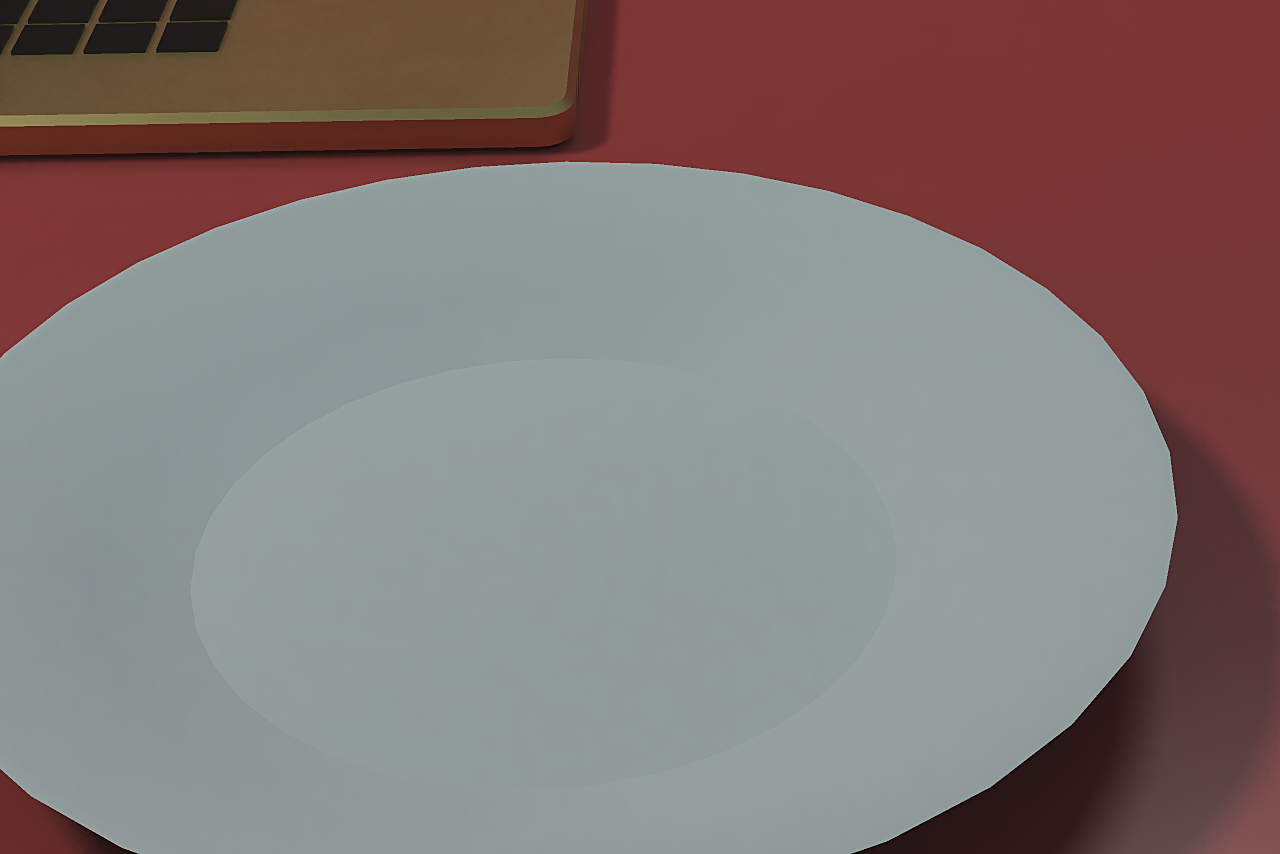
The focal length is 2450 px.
Under 33 inches from the camera, the plate seen at (x=562, y=524)? Write 1 for yes and 0 for no.
Answer: 1
Is the spot at pixel (x=103, y=120) in excess of 30 inches from the lens? Write 1 for yes and 0 for no.
Answer: 0
How far does the spot at pixel (x=169, y=517) lie from the point of view of this shot? Report lengths in inches. Tell me briefly.
Answer: Roughly 18.7 inches from the viewpoint.
Which of the two, the spot at pixel (x=649, y=830) or the spot at pixel (x=608, y=127), is further from the camera? Tell me briefly.
Answer: The farther one is the spot at pixel (x=608, y=127).
Can you estimate how far the spot at pixel (x=649, y=830) is from the plate seen at (x=562, y=524)? Report lengths in inches. Tell me briefly.
Answer: Around 3.7 inches.
